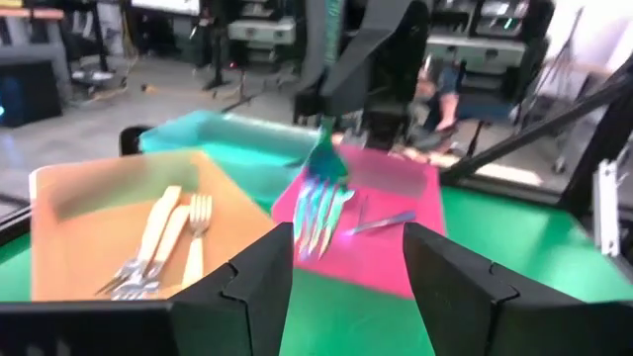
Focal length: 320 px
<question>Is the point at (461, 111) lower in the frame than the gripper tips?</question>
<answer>No.</answer>
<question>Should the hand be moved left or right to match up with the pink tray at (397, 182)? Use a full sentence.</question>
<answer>Measured against the claw, the pink tray at (397, 182) lies right.</answer>
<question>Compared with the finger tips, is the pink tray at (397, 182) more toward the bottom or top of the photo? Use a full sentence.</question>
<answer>The pink tray at (397, 182) is closer to the top edge than the finger tips.</answer>
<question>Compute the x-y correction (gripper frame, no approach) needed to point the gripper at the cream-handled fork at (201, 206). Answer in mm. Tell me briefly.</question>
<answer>Move 171 millimeters left and 124 millimeters down.</answer>
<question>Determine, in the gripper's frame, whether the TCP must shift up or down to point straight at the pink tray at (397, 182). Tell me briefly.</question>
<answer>Move the gripper down.</answer>
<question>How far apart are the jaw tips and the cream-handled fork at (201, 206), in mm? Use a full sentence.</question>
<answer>The distance from the fingertips to the cream-handled fork at (201, 206) is 364 millimeters.</answer>
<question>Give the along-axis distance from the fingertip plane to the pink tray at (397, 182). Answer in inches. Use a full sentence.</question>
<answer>For the fingertips to be even with the pink tray at (397, 182), the arm must advance 16.0 inches.</answer>
